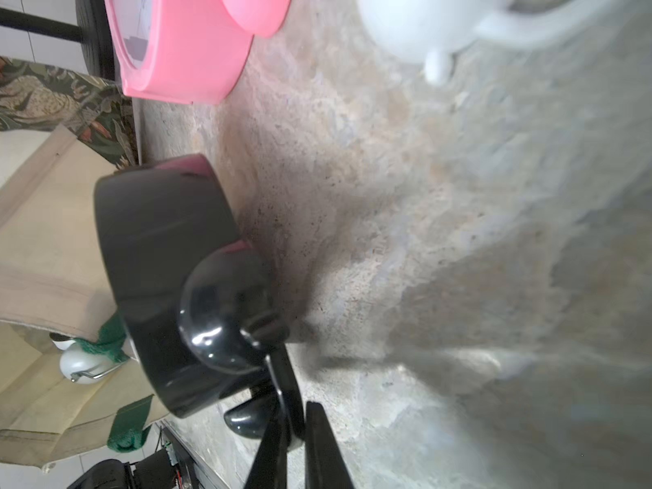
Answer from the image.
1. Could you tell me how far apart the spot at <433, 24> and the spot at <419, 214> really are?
The straight-line distance between the spot at <433, 24> and the spot at <419, 214> is 4.0 cm.
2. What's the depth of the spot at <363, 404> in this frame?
The spot at <363, 404> is at a depth of 11.0 cm.
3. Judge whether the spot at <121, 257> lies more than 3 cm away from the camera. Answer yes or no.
yes
